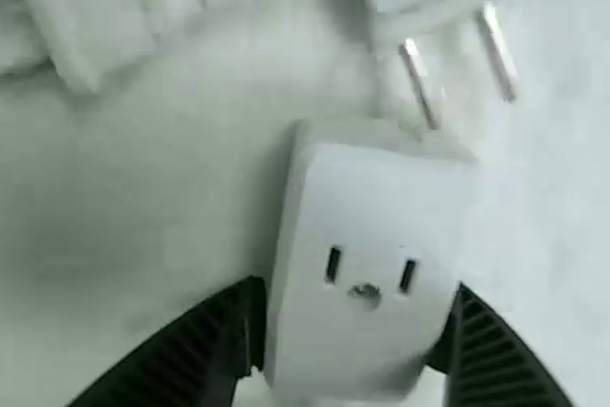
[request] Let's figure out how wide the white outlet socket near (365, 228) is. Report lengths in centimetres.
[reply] 3.2
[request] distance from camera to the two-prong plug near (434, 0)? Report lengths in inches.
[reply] 3.8
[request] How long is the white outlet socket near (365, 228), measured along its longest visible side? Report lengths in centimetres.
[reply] 5.3
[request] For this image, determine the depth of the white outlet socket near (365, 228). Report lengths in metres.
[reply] 0.103
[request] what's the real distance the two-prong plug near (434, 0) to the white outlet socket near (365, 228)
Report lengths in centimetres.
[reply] 3.8
